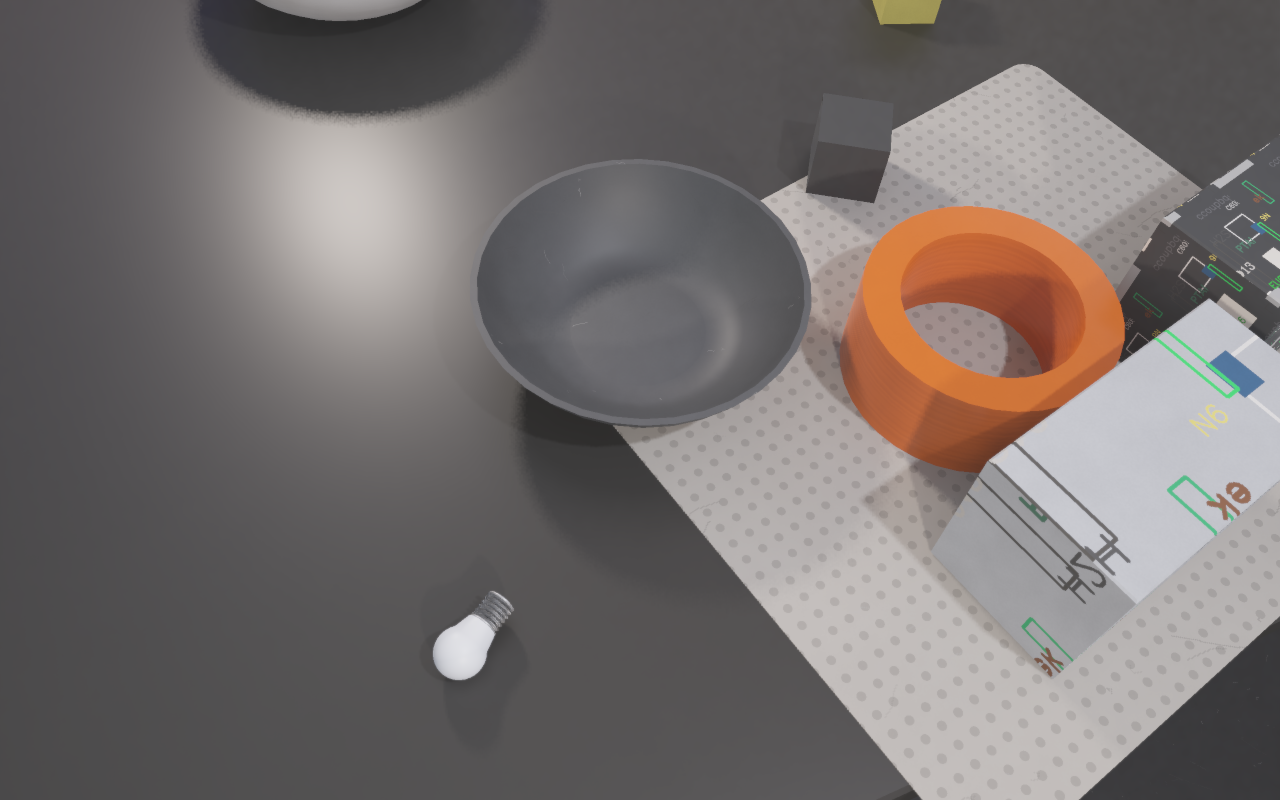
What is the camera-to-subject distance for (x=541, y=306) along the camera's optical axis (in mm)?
478

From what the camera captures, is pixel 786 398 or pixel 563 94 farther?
pixel 563 94

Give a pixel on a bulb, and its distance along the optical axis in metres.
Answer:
[471,638], 0.383 metres

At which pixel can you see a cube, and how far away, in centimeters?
[850,148], 50.7 centimeters

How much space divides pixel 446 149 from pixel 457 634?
267 mm

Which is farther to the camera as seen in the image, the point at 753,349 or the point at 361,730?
the point at 753,349

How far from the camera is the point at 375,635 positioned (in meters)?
0.400

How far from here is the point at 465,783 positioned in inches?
14.66

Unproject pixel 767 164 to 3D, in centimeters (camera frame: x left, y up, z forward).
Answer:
(-6.5, 12.1, 54.6)

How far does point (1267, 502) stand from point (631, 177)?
0.307 metres

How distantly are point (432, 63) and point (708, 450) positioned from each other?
0.278 meters

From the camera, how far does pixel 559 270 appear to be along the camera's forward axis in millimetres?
488

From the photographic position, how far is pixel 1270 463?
37.0cm

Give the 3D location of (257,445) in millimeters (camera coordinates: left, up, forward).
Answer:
(159, -19, 443)

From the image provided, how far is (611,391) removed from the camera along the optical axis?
0.459 m

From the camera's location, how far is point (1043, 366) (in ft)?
1.571

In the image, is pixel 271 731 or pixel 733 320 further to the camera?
pixel 733 320

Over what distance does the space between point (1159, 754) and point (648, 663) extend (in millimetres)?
972

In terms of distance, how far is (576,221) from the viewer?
0.491 metres
